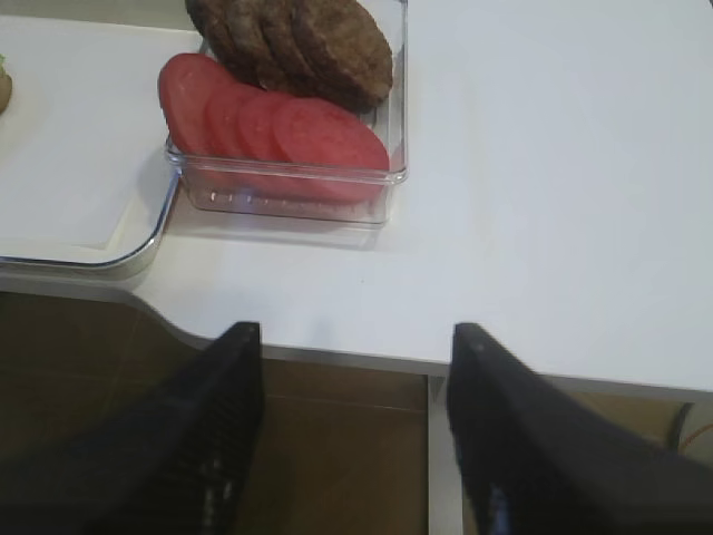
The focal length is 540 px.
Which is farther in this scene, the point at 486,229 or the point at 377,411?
the point at 377,411

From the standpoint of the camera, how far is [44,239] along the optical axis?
0.308m

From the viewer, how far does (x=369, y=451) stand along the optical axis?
42.44 inches

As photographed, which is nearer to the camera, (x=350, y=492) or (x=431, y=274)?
(x=431, y=274)

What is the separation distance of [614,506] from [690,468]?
0.017 m

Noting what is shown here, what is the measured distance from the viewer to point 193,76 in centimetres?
31.5

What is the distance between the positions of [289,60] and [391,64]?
0.288 ft

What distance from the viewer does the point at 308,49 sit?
0.344 meters

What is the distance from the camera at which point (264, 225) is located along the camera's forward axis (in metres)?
0.329

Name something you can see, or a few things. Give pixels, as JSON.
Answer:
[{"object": "clear box", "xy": [290, 195]}]

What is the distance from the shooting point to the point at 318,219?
1.095ft

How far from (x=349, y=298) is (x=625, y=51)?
340 mm

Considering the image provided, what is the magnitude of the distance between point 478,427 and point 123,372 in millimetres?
1178

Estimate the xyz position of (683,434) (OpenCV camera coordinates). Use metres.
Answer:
(0.644, 0.365, 1.090)

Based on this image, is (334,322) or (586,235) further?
(586,235)

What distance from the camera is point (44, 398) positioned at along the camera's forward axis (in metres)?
1.097

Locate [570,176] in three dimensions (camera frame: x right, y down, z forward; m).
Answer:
(0.143, -0.050, 0.371)

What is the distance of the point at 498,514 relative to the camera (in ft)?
0.289
